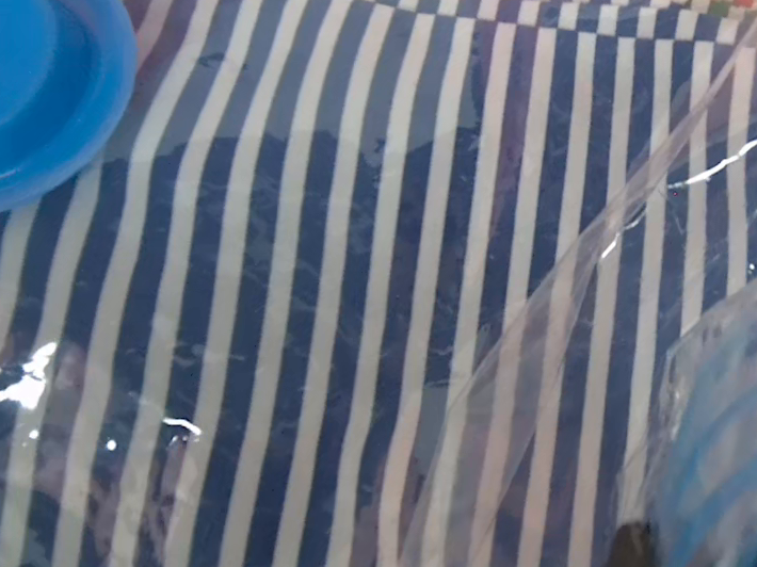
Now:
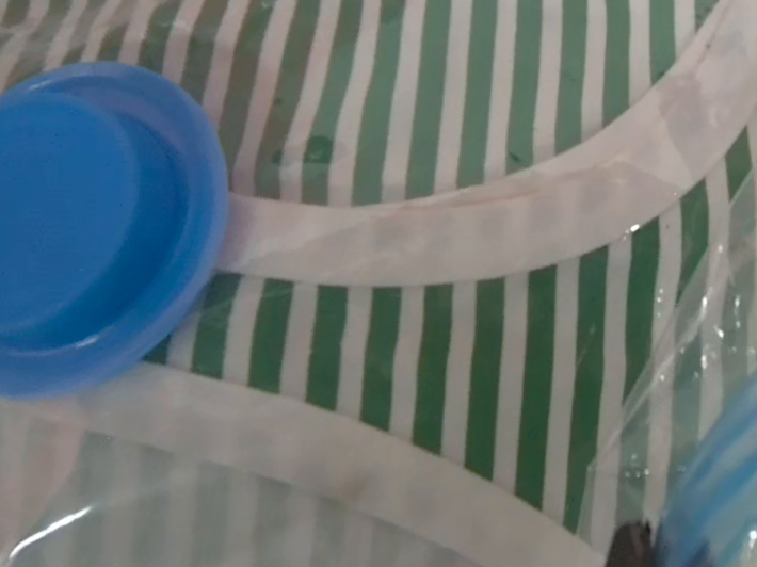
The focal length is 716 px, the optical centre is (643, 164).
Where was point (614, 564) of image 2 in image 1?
on the gripper
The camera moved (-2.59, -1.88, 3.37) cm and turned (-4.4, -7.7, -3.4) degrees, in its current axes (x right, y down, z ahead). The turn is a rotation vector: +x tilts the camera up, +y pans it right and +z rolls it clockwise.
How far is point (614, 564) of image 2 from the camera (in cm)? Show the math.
Same point in image 1: it moves with the camera, so can't triangulate
Depth ≈ 8.4 cm
